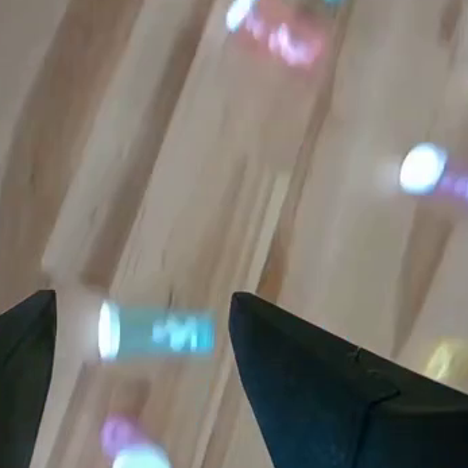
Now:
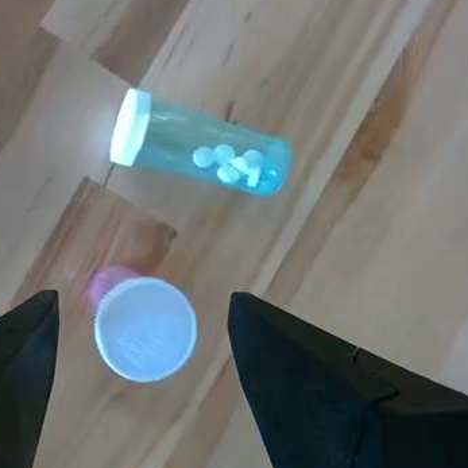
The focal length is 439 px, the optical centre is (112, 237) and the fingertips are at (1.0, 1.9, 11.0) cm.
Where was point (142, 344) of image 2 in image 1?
out of view
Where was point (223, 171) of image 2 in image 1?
[173, 343]
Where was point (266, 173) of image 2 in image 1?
[201, 335]
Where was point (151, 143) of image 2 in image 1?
[124, 334]
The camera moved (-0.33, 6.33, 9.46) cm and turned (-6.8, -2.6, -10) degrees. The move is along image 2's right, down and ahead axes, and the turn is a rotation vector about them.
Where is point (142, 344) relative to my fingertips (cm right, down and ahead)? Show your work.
In image 1: out of view, so can't triangulate
Depth by eye ≈ 12.0 cm
Right of the camera = (x - centre x) · depth / focal length = (142 - 112) · 12.0 / 439 = 0.8 cm
Down from the camera = (y - centre y) · depth / focal length = (344 - 237) · 12.0 / 439 = 2.9 cm
From the fingertips = (right, down, depth) - fingertips = (0.8, 2.9, 12.0) - (1.0, 1.9, 11.0) = (-0.2, 1.0, 1.0) cm
If I closed now, would that point be between the fingertips? maybe
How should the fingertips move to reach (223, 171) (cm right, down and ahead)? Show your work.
In image 1: (173, 343)
Lens distortion: small
Corrected for the turn = (173, 343) rotated by (6.8, 2.6, 10) degrees = (177, 300)
Shift in y = 300 - 171 = 129 px
Pixels from centre = 300 - 237 = 63 px
Depth = (focal length · move down - pixels from centre · move ahead) / shift = (439 · 6.33 - 63 · 9.46) / 129 = (2778.87 - 595.98) / 129 = 2182.89 / 129 = 16.9 cm
Right of the camera = (x - centre x) · depth / focal length = (223 - 112) · 16.9 / 439 = 4.3 cm
Down from the camera = (y - centre y) · depth / focal length = (171 - 237) · 16.9 / 439 = -2.5 cm
From the fingertips = (right, down, depth) - fingertips = (4.3, -2.5, 16.9) - (1.0, 1.9, 11.0) = (3.3, -4.4, 5.9) cm
If I closed now, would that point be between the fingertips? no
